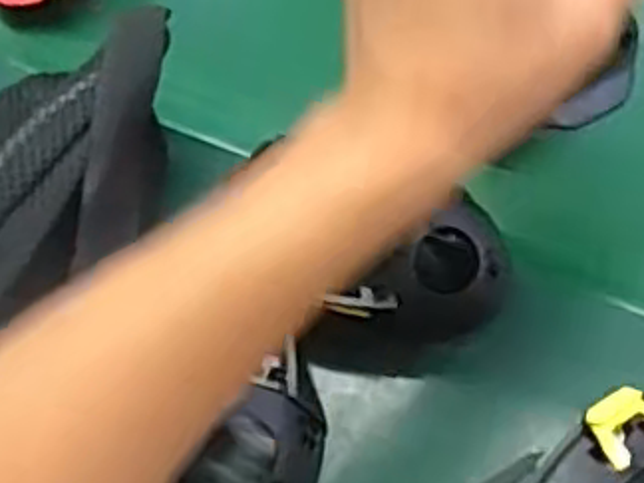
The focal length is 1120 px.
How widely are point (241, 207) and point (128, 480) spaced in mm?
79

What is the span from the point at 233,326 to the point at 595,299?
8.18 inches

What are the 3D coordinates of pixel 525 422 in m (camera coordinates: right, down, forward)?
(0.082, 0.072, 0.447)

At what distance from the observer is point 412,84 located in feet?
1.09

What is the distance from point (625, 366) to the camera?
0.45 m

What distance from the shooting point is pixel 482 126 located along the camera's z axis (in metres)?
0.34

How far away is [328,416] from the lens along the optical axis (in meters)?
0.45

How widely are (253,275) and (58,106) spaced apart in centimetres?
17.9

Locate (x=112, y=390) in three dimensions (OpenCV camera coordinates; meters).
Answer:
(-0.053, 0.038, 0.297)

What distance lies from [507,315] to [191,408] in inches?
7.38

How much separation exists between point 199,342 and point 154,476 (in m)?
0.04

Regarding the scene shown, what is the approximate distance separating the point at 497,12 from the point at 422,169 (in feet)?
0.17

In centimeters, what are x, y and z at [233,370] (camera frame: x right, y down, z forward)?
(-2.4, 3.6, 32.7)

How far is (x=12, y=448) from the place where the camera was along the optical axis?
0.28m

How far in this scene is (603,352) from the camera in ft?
1.51

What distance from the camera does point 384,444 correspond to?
0.44m

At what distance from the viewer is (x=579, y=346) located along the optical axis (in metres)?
0.46

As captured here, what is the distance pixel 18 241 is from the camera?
1.427 ft
